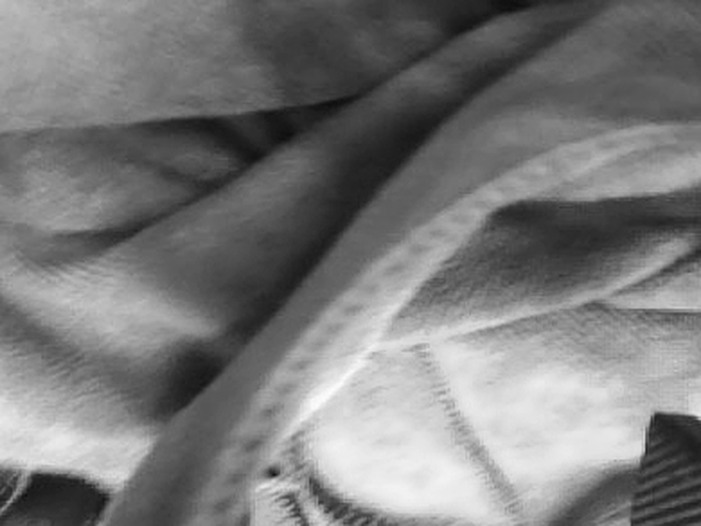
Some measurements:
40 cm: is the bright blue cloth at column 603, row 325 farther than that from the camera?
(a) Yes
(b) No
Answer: b
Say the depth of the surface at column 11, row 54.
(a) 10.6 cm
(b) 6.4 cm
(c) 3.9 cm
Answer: a
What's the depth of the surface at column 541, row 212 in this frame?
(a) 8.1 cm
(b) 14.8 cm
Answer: b
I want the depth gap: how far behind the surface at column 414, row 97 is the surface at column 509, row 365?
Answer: 2.8 cm
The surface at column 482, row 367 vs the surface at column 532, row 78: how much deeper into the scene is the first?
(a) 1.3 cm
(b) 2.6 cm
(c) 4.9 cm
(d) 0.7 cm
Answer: c
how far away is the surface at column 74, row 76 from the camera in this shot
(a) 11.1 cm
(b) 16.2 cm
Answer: a
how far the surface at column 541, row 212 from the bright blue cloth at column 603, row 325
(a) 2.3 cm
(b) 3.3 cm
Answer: a
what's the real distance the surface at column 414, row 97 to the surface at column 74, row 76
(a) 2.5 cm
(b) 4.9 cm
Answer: b
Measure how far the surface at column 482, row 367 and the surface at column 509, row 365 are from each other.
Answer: 0.5 cm
